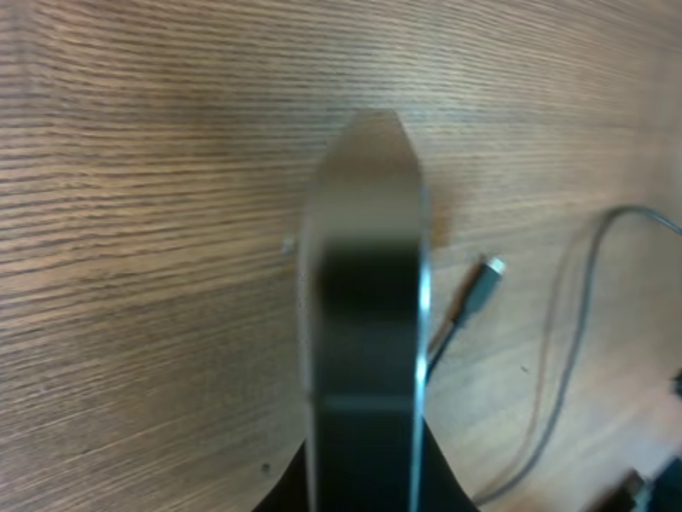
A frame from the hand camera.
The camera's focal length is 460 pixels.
### distance camera the point at (x=24, y=132)
approx. 0.117 m

### What's the depth of the point at (x=678, y=320) in this frame?
approx. 0.444 m

### Determine the distance from the point at (x=157, y=171) to the point at (x=571, y=130).
approx. 0.215 m

